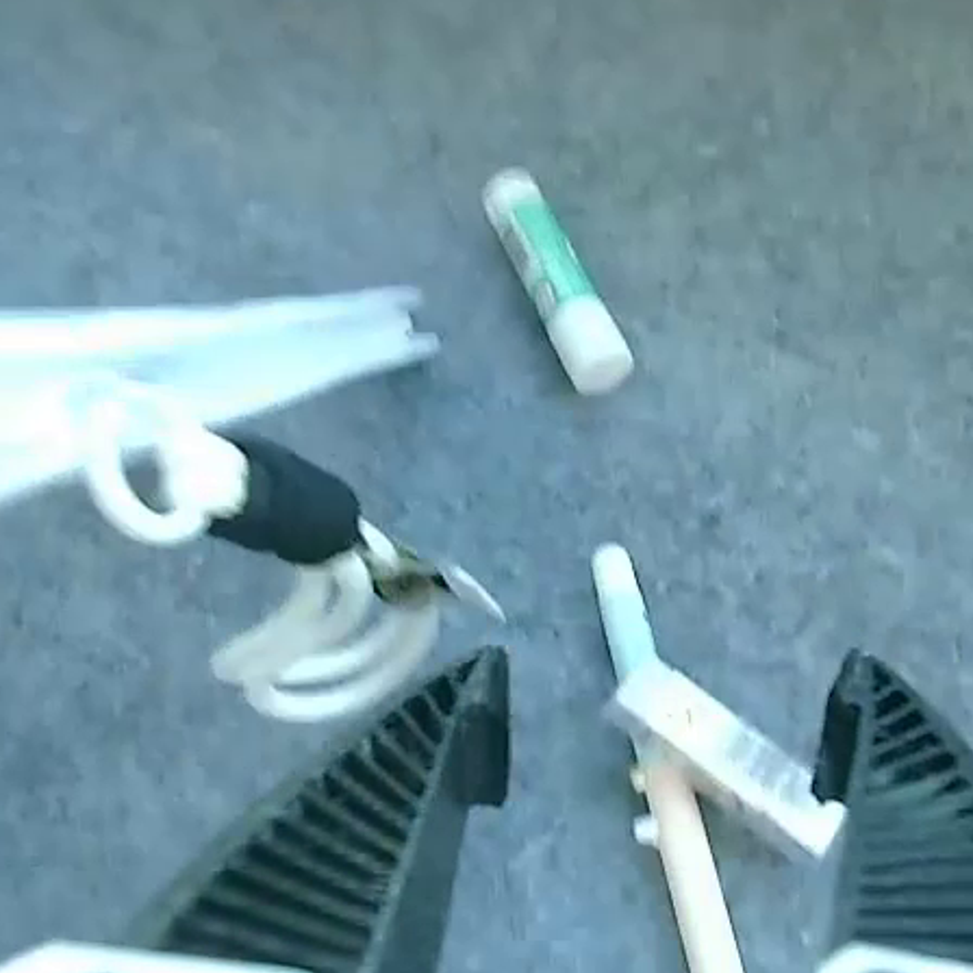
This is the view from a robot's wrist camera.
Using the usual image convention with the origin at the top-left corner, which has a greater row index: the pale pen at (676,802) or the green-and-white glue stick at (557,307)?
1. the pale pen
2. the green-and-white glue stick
1
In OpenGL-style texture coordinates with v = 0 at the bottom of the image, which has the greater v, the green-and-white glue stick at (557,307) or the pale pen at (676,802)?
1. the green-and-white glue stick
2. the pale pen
1
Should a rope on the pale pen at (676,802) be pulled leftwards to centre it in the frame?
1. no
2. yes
2
